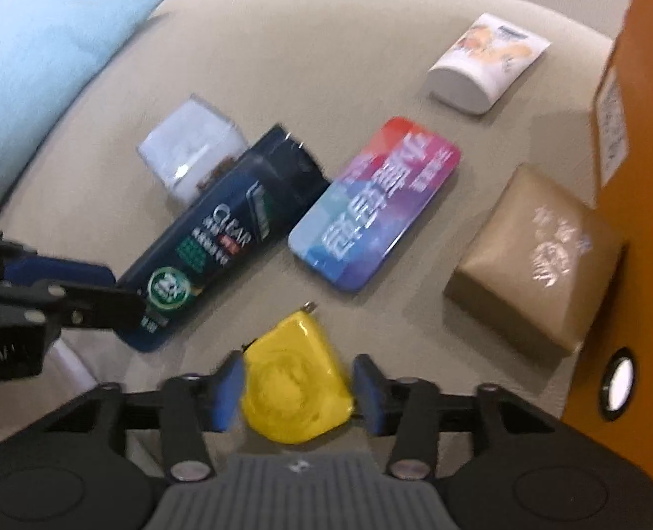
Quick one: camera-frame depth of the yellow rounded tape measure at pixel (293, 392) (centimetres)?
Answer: 13.6 cm
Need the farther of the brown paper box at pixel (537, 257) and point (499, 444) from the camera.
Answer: the brown paper box at pixel (537, 257)
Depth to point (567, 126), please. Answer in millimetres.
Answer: 195 mm
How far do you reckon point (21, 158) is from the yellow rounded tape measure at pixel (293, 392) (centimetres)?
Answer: 36.3 cm
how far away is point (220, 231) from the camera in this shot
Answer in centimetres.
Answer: 17.0 cm
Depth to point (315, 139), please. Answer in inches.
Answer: 8.7 in
